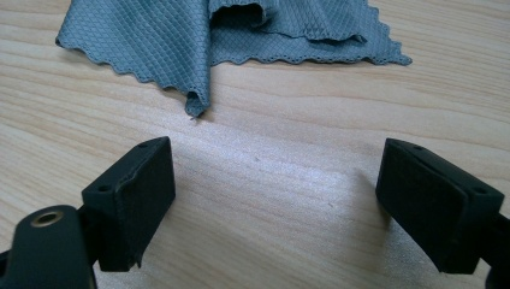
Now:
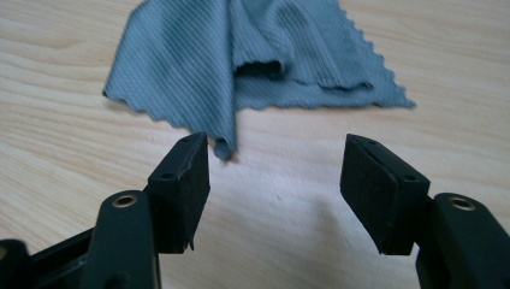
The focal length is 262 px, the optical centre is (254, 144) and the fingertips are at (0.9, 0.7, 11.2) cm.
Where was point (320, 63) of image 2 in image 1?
[308, 13]
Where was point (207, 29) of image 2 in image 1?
out of view
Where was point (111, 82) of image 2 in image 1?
[66, 29]
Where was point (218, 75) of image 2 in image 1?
[191, 22]
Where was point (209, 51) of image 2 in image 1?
out of view
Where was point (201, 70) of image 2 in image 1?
[172, 17]
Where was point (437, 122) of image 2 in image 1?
[433, 80]
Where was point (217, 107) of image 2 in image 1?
[189, 59]
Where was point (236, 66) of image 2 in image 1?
[212, 13]
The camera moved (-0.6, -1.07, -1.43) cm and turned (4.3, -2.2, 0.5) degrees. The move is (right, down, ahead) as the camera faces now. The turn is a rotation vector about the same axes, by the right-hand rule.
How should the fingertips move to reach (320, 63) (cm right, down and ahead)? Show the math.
Same point in image 1: (308, 13)
Lens distortion: small
Corrected for the turn = (308, 13) rotated by (-4.3, 2.2, -0.5) degrees = (316, 35)
Disparity in y = 35 - 63 = -28 px
Pixels from centre = 35 - 144 = -109 px
Depth = (focal length · move down - pixels from centre · move ahead) / disparity = (262 · (-1.07) - (-109) · (-1.43)) / (-28) = (-280.34 - 155.87) / (-28) = -436.21 / (-28) = 15.6 cm
Right of the camera = (x - centre x) · depth / focal length = (320 - 254) · 15.6 / 262 = 3.9 cm
Down from the camera = (y - centre y) · depth / focal length = (63 - 144) · 15.6 / 262 = -4.8 cm
Offset = (right, down, depth) - fingertips = (3.9, -4.8, 15.6) - (0.9, 0.7, 11.2) = (3.0, -5.5, 4.4) cm
Between the fingers? no
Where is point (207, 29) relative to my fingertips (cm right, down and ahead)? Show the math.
Same point in image 1: out of view, so can't triangulate
Depth by eye ≈ 15.6 cm
Right of the camera = (x - centre x) · depth / focal length = (207 - 254) · 15.6 / 262 = -2.8 cm
Down from the camera = (y - centre y) · depth / focal length = (29 - 144) · 15.6 / 262 = -6.8 cm
Offset = (right, down, depth) - fingertips = (-2.8, -6.8, 15.6) - (0.9, 0.7, 11.2) = (-3.7, -7.5, 4.4) cm
Between the fingers? no
